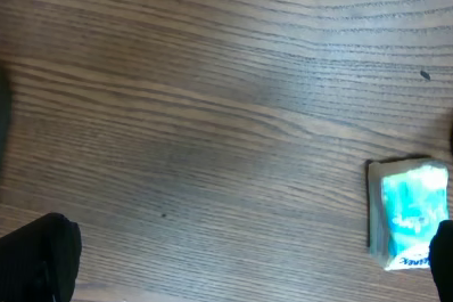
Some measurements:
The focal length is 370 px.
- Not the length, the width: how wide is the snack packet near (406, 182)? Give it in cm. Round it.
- Approximately 5cm
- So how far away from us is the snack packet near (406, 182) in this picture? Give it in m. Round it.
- Approximately 0.25m
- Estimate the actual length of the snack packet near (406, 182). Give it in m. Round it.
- Approximately 0.07m
